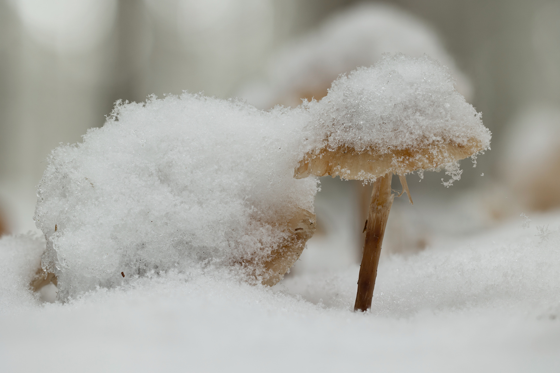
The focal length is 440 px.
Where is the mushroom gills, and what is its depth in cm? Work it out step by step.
Location: (381, 160)
Edges: (295, 169), (480, 149)
Size in the image = sqrt((480 - 295)**2 + (169 - 149)**2) = 186 px
Physical size ~ 3.3 cm
Distance = focal length * physical size / size in the image = 440 * 3.3 / 186 = 7.8 cm
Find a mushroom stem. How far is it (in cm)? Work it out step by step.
Location: (374, 240)
Edges: (361, 309), (385, 174)
Size in the image = sqrt((385 - 361)**2 + (309 - 174)**2) = 137 px
Physical size ~ 3.1 cm
Distance = focal length * physical size / size in the image = 440 * 3.1 / 137 = 10.0 cm
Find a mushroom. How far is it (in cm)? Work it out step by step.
Location: (390, 139)
Edges: (354, 308), (428, 58)
Size in the image = sqrt((428 - 354)**2 + (308 - 58)**2) = 261 px
Physical size ~ 4.8 cm
Distance = focal length * physical size / size in the image = 440 * 4.8 / 261 = 8.1 cm
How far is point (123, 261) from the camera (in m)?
0.089
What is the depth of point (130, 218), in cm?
8.9
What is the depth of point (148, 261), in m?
0.089
